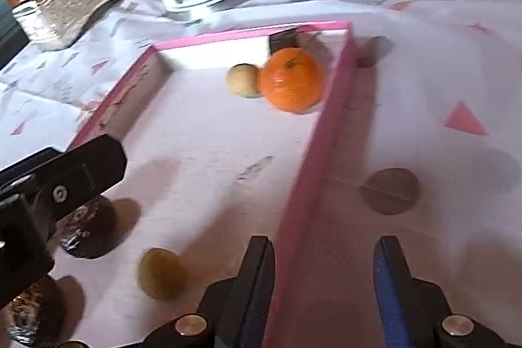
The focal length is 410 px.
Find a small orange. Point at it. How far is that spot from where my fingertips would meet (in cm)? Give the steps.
Where the fingertips would meet: pixel (326, 250), depth ≈ 12.9 cm
Small orange: pixel (292, 80), depth ≈ 24.1 cm
Forward = object depth − fingertip depth = 24.1 − 12.9 = 11.2 cm
Right of the fingertips ≈ -1.9 cm
Down from the fingertips ≈ -7.0 cm
Distance = √(forward² + right² + down²) = √(11.2² + (-1.9)² + (-7.0)²) = 13.3 cm
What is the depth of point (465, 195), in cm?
19.5
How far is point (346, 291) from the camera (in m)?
0.173
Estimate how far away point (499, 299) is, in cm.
15.5
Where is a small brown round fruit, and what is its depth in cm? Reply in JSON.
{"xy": [159, 275], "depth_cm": 17.6}
